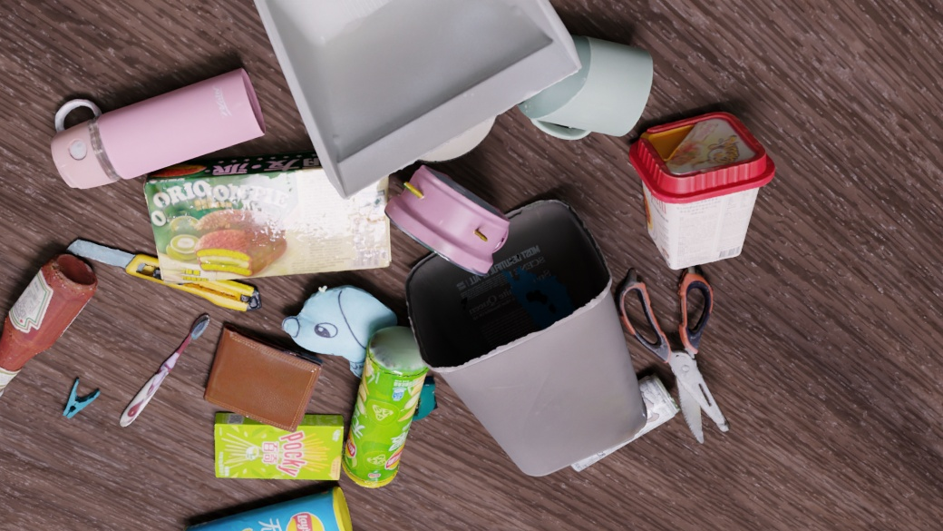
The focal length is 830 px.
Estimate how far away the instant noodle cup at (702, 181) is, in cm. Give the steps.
Edges: (689, 117), (724, 259)
Physical span parallel to the image plane ≈ 14.9 cm
Apparent span = √((724 − 689)² + (259 − 117)²) = 146 px
Depth = focal length × physical span / apparent span = 830 × 14.9 / 146 = 84.7 cm
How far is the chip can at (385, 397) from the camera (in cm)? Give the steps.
Edges: (405, 326), (369, 488)
Physical span parallel to the image plane ≈ 18.8 cm
Apparent span = √((405 − 369)² + (488 − 326)²) = 166 px
Depth = focal length × physical span / apparent span = 830 × 18.8 / 166 = 94.0 cm
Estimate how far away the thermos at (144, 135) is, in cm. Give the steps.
Edges: (50, 152), (260, 106)
Physical span parallel to the image plane ≈ 20.7 cm
Apparent span = √((260 − 50)² + (152 − 106)²) = 215 px
Depth = focal length × physical span / apparent span = 830 × 20.7 / 215 = 79.9 cm
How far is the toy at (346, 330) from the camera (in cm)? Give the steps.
Edges: (283, 319), (361, 375)
Physical span parallel to the image plane ≈ 10.8 cm
Apparent span = √((361 − 283)² + (375 − 319)²) = 96 px
Depth = focal length × physical span / apparent span = 830 × 10.8 / 96 = 93.4 cm
